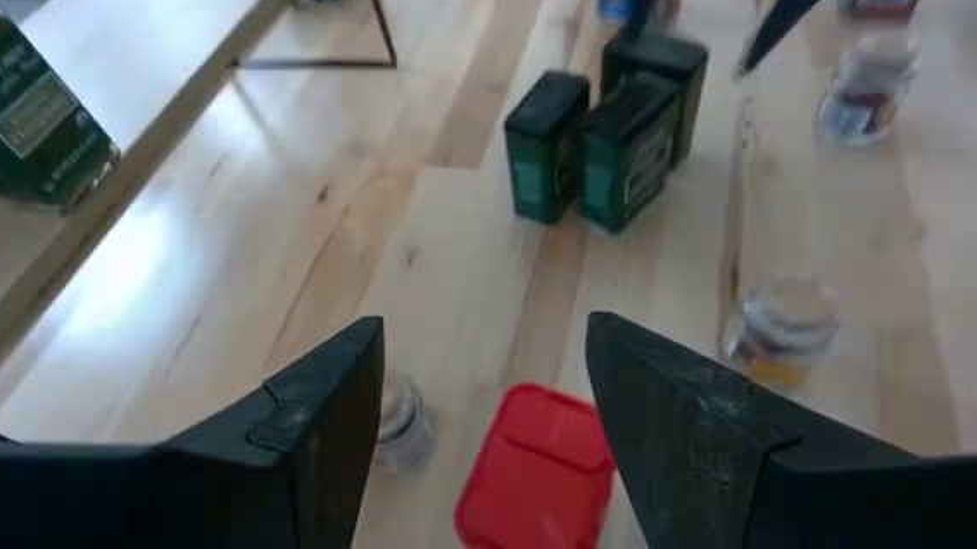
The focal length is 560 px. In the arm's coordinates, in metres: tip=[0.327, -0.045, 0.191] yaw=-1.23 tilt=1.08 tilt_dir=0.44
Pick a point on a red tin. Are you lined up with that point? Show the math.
Red tin: at (537, 466)
Going straight down, the gripper lands at: (518, 514)
Offset right in the image ≈ 0.009 m
Offset up in the image ≈ 0.015 m
Image right, in the arm's axes = (cos(yaw), sin(yaw)) = (cos(-1.23), sin(-1.23)) = (0.334, -0.942)
Image up, in the arm's axes = (-sin(yaw), cos(yaw)) = (0.942, 0.334)
Move = offset right * image right + offset up * image up = 0.009 * (0.334, -0.942) + 0.015 * (0.942, 0.334) = (0.017, -0.003) m
New position = tip + move = (0.327, -0.045) + (0.017, -0.003) = (0.344, -0.048) m
Distance to move = sqrt(0.017^2 + (-0.003)^2) = 0.017 m
Lined up (within 0.02 m)? 0.017 < 0.02, so yes
